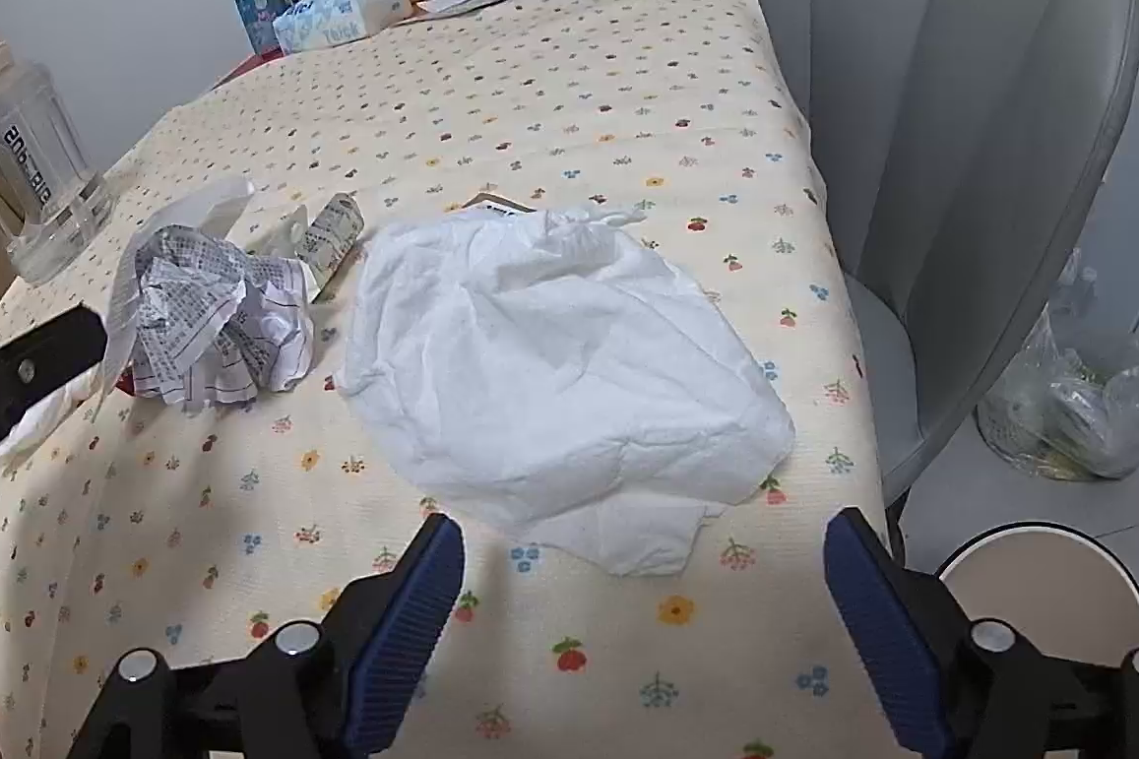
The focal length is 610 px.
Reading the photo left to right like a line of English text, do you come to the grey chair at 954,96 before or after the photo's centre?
after
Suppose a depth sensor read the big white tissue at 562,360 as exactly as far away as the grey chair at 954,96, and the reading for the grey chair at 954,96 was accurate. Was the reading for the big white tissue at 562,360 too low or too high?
too high
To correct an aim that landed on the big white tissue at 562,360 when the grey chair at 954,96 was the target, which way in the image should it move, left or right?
right
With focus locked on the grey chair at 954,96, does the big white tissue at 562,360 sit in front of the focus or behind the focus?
in front of the focus
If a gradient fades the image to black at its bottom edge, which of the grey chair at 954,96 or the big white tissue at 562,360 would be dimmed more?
the big white tissue
